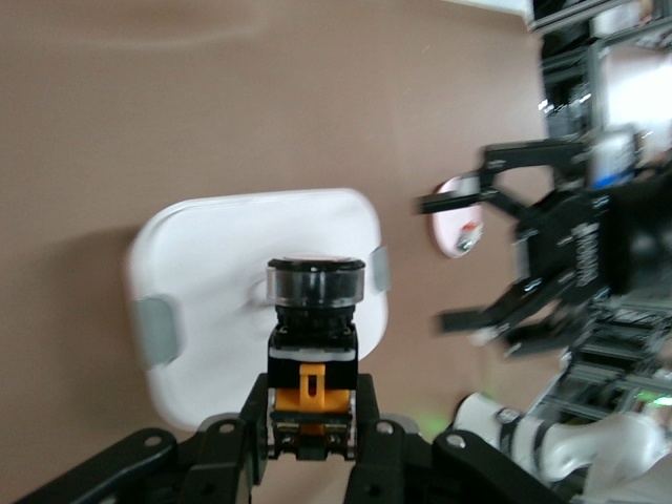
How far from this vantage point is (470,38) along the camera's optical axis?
3.317 ft

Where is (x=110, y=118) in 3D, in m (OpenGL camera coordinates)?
(-0.277, 0.168, -0.490)

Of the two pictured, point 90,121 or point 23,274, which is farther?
point 90,121

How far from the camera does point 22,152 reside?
435 mm

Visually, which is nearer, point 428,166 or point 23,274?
point 23,274

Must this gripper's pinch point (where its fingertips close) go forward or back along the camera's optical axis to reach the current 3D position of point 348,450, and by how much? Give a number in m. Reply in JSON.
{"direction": "back", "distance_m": 0.028}

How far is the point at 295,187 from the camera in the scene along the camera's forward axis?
0.671 meters

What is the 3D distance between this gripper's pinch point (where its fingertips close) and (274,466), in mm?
570

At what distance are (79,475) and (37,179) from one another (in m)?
0.462

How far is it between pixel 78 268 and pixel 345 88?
52.5 cm

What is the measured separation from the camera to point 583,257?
26.4 centimetres

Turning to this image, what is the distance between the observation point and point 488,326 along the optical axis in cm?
27.0

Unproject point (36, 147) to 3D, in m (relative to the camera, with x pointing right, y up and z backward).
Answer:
(-0.332, 0.120, -0.442)

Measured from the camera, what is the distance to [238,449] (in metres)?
0.106

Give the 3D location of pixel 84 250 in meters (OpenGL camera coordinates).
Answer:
(-0.299, 0.007, -0.474)

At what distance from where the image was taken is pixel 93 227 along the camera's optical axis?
1.574 feet

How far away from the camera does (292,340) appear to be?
136 mm

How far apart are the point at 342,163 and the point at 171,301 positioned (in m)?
0.442

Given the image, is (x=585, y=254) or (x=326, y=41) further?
(x=326, y=41)

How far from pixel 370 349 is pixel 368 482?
0.503 metres

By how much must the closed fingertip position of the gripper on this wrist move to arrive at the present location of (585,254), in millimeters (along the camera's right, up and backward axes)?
(171, 63, -100)

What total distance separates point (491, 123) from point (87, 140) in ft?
3.150

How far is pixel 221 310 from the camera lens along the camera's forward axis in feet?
1.398

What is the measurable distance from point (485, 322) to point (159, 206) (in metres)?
0.435

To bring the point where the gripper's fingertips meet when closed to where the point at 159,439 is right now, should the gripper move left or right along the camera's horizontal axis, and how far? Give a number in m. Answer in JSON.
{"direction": "left", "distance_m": 0.038}

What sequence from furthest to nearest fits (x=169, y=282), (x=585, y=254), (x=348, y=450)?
(x=169, y=282)
(x=585, y=254)
(x=348, y=450)

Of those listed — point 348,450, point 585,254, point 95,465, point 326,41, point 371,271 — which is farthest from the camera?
point 326,41
